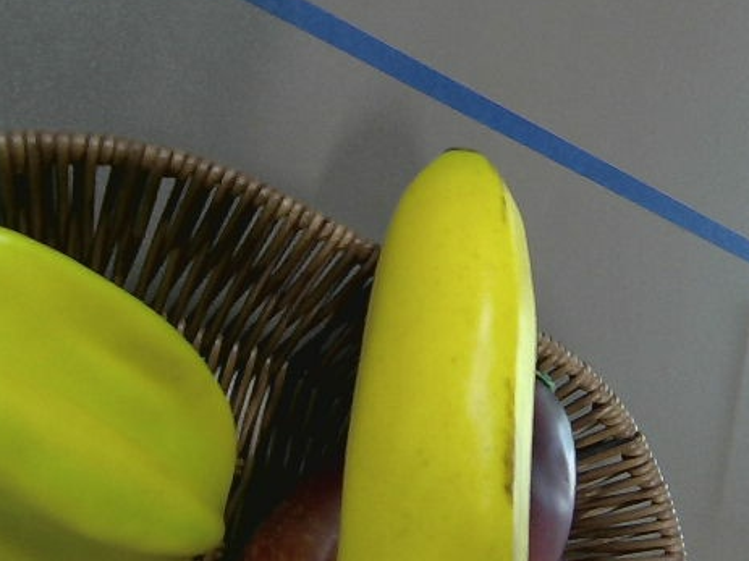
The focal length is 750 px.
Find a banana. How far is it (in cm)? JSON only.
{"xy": [432, 555], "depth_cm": 13.8}
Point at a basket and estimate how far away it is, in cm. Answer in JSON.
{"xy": [259, 280], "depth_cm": 20.6}
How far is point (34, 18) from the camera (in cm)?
20.5
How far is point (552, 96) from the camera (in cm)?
29.3
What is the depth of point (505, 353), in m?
0.15
